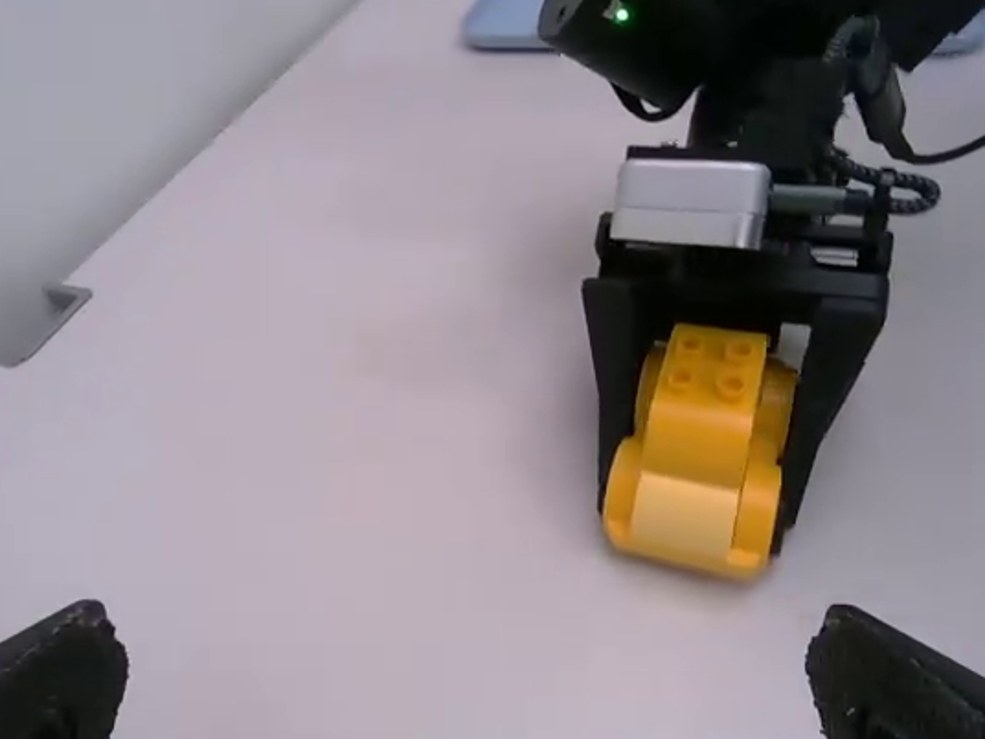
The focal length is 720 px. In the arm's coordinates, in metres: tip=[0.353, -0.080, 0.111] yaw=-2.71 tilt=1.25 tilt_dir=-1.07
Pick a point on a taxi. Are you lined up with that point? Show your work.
Taxi: at (701, 432)
Where the gripper would land if lowered straight down: below the picture
Offset right in the picture ≈ 0.060 m
Offset up in the picture ≈ 0.111 m
Picture right, in the arm's axes = (cos(yaw), sin(yaw)) = (cos(-2.71), sin(-2.71)) = (-0.908, -0.418)
Picture up, in the arm's axes = (-sin(yaw), cos(yaw)) = (0.418, -0.908)
Move = offset right · picture right + offset up · picture up = 0.060 · (-0.908, -0.418) + 0.111 · (0.418, -0.908) = (-0.008, -0.126) m
Target = tip + move = (0.353, -0.080) + (-0.008, -0.126) = (0.345, -0.206) m
Distance to move = √((-0.008)² + (-0.126)²) = 0.126 m
Lined up (within 0.02 m)? 0.126 ≥ 0.02, so no
